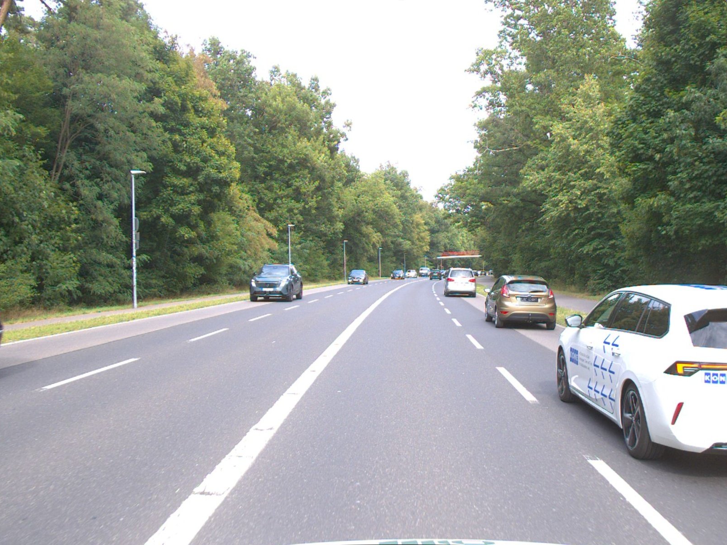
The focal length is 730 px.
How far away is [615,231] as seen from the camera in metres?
41.0

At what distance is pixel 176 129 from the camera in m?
38.5

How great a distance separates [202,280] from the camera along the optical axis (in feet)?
169

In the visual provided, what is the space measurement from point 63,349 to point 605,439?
1046 centimetres

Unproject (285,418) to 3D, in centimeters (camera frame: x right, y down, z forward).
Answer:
(-82, 146, 779)

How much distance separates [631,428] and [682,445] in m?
1.33

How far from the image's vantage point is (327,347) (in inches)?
582

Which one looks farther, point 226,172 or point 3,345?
point 226,172

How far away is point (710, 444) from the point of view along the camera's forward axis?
15.9ft

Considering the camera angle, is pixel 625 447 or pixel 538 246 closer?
pixel 625 447

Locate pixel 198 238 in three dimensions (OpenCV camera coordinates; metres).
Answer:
(-10.54, -2.08, 47.60)

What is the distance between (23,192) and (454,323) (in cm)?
1607

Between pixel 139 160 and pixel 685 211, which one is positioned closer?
pixel 685 211

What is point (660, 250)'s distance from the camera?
106 feet

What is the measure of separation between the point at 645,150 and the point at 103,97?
21.3m

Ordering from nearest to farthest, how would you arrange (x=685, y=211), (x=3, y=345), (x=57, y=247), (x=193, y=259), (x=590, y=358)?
(x=590, y=358) < (x=3, y=345) < (x=685, y=211) < (x=57, y=247) < (x=193, y=259)

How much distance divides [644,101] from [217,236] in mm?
29497

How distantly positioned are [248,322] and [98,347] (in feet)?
22.6

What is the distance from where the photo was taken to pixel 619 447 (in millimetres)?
6571

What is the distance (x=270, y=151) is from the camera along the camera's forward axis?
7156 cm

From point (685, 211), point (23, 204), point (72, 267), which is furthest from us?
point (72, 267)

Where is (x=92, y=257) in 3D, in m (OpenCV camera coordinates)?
(-12.24, -0.65, 33.78)

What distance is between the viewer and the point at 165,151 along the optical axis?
36.2 m
